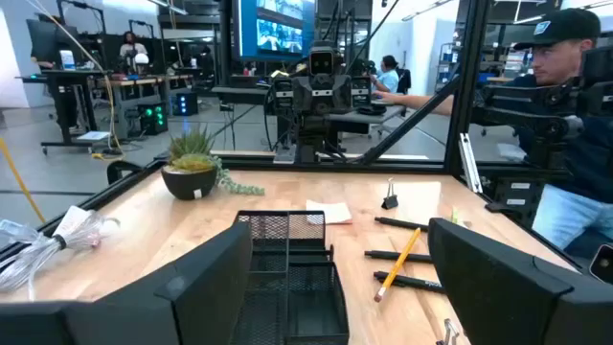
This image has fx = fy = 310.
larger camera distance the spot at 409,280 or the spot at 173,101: the spot at 173,101
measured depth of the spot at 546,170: 74.9 centimetres
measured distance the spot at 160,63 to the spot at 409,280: 518.0 centimetres
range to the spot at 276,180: 68.6 centimetres
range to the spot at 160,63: 461.8 centimetres
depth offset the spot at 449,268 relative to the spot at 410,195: -53.8 centimetres
